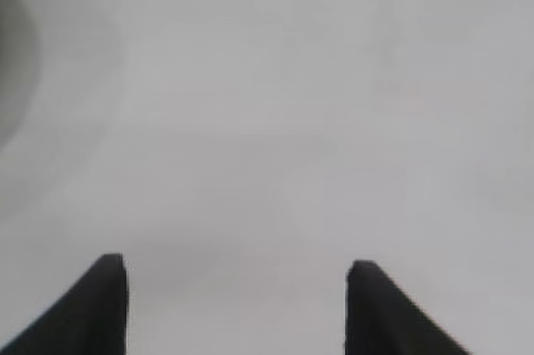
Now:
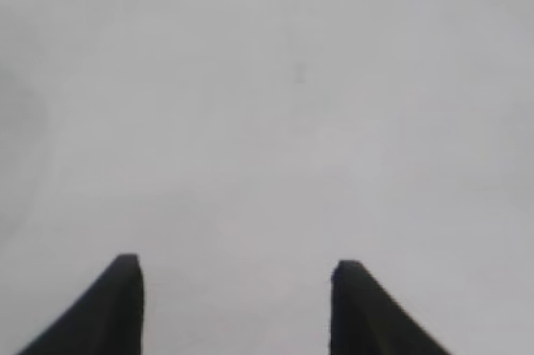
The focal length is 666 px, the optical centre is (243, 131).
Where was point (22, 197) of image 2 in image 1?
[91, 136]
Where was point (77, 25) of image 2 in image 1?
out of view
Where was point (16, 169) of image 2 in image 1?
[88, 106]
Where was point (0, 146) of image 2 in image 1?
[76, 80]
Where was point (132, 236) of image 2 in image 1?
[193, 196]
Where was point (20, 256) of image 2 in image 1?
[81, 196]
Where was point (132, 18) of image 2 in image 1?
out of view
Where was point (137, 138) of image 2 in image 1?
[212, 96]
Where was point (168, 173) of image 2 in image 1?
[239, 138]
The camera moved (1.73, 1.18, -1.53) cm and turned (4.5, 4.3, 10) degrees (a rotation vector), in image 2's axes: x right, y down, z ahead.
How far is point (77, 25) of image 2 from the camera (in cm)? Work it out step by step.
In image 1: out of view, so can't triangulate
Depth ≈ 49.5 cm
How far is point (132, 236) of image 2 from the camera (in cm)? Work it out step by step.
In image 1: (193, 196)
Lens distortion: small
Corrected for the turn = (193, 196) rotated by (-4.5, -4.3, -10) degrees = (159, 262)
Shift in x = 159 - 132 = 27 px
Pixels from centre = 159 - 243 = -84 px
Depth = (focal length * move right - pixels from centre * move ahead) / shift = (666 * 1.73 - (-84) * (-1.53)) / 27 = (1152.18 - 128.52) / 27 = 1023.66 / 27 = 37.9 cm
